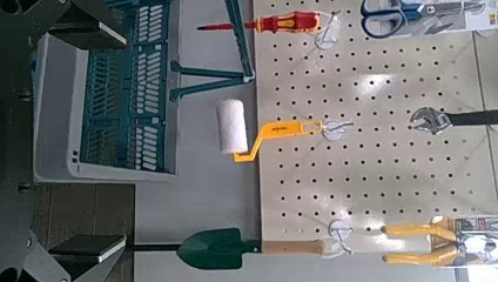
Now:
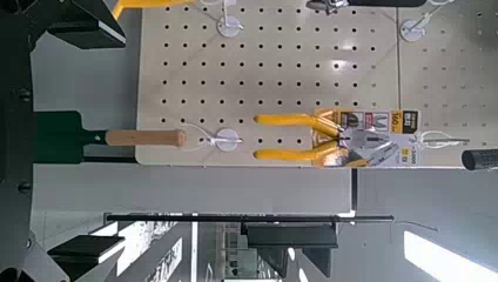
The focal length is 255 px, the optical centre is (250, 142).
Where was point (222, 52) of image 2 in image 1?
[328, 153]
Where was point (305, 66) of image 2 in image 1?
[402, 161]
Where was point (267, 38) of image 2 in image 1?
[366, 138]
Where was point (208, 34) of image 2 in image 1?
[315, 139]
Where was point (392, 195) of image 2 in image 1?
hidden
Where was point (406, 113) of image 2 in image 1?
out of view
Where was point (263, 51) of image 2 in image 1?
[364, 149]
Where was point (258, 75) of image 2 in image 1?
[362, 171]
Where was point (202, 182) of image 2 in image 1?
[316, 263]
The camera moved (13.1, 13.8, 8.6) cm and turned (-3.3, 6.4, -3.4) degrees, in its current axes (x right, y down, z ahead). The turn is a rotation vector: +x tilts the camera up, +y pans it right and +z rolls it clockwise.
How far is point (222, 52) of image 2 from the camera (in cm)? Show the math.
Same point in image 1: (328, 153)
Lens distortion: small
With the camera's turn undone = (328, 153) rotated by (3.3, -6.4, 3.4) degrees = (297, 142)
Disparity in y = 142 - 52 = 90 px
Pixels from centre = 142 - 142 = 0 px
Depth = (focal length * move down - pixels from centre * move ahead) / disparity = (255 * 13.8 - 0 * 8.6) / 90 = (3519 - 0) / 90 = 3519 / 90 = 39.1 cm
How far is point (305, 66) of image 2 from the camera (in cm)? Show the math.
Same point in image 1: (402, 161)
Lens distortion: small
With the camera's turn undone = (402, 161) rotated by (3.3, -6.4, 3.4) degrees = (364, 153)
Disparity in y = 153 - 66 = 87 px
Pixels from centre = 153 - 142 = 11 px
Depth = (focal length * move down - pixels from centre * move ahead) / disparity = (255 * 13.8 - 11 * 8.6) / 87 = (3519 - 94.6) / 87 = 3424.4 / 87 = 39.4 cm
